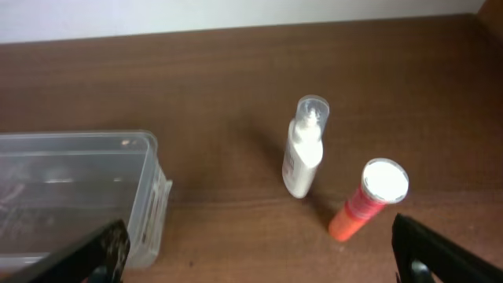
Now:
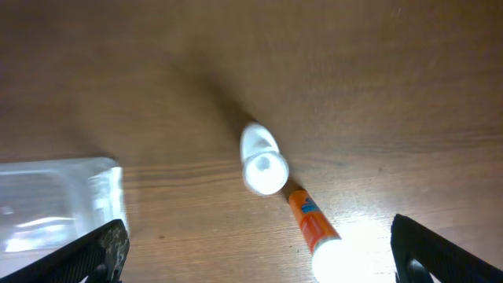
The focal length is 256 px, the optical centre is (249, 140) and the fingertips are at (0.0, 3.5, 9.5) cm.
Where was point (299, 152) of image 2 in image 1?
[330, 184]
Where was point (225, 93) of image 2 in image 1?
[269, 139]
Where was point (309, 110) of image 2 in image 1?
[336, 154]
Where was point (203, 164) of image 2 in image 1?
[246, 191]
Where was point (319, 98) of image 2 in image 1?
[342, 146]
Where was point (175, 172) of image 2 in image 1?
[218, 196]
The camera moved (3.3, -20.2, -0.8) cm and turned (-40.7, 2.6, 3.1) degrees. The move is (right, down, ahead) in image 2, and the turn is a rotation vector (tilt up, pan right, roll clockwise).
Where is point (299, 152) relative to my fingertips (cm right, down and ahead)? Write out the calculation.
Same point in image 1: (330, 184)
Lens distortion: small
Without the rotation = (330, 184) rotated by (40.7, -2.6, -3.1) degrees = (325, -18)
Disparity in y = -18 - 152 = -170 px
Pixels from centre = -18 - 140 = -158 px
Depth = (focal length * move down - pixels from centre * move ahead) / disparity = (256 * (-20.2) - (-158) * (-0.8)) / (-170) = (-5171.2 - 126.4) / (-170) = -5297.6 / (-170) = 31.2 cm
Right of the camera = (x - centre x) * depth / focal length = (299 - 249) * 31.2 / 256 = 6.1 cm
Down from the camera = (y - centre y) * depth / focal length = (152 - 140) * 31.2 / 256 = 1.5 cm
Offset = (right, down, depth) - fingertips = (6.1, 1.5, 31.2) - (0.0, 3.5, 9.5) = (6.1, -2.0, 21.7) cm
If I closed now, would that point be between the fingertips? no
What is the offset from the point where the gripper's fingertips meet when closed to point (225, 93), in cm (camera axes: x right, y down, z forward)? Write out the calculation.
Same point in image 1: (269, 139)
Lens distortion: small
Without the rotation = (269, 139) rotated by (40.7, -2.6, -3.1) degrees = (255, -83)
Disparity in y = -83 - 93 = -176 px
Pixels from centre = -83 - 140 = -223 px
Depth = (focal length * move down - pixels from centre * move ahead) / disparity = (256 * (-20.2) - (-223) * (-0.8)) / (-176) = (-5171.2 - 178.4) / (-176) = -5349.6 / (-176) = 30.4 cm
Right of the camera = (x - centre x) * depth / focal length = (225 - 249) * 30.4 / 256 = -2.8 cm
Down from the camera = (y - centre y) * depth / focal length = (93 - 140) * 30.4 / 256 = -5.6 cm
Offset = (right, down, depth) - fingertips = (-2.8, -5.6, 30.4) - (0.0, 3.5, 9.5) = (-2.8, -9.1, 20.9) cm
If I closed now, would that point be between the fingertips? no
